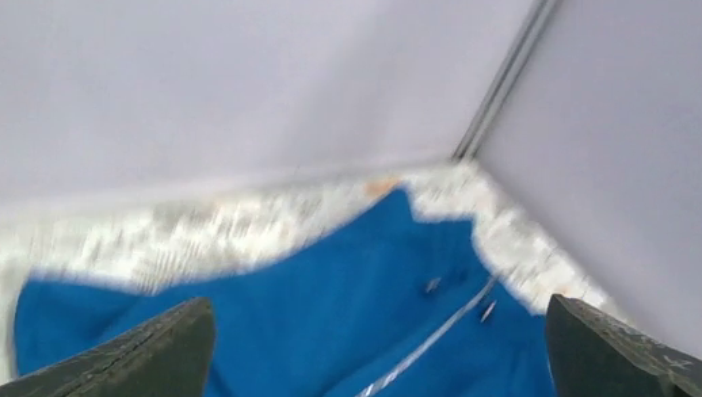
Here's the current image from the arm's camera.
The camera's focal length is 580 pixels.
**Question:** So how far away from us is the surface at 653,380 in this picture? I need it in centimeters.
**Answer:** 8.6 centimeters

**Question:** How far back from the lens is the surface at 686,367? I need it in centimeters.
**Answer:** 9.2 centimeters

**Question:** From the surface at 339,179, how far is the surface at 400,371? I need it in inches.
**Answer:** 14.9 inches

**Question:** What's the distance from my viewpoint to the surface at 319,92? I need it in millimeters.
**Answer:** 802 millimeters

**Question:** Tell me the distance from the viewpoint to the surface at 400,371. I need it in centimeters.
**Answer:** 60.8 centimeters

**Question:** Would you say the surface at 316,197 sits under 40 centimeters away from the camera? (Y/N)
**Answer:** N

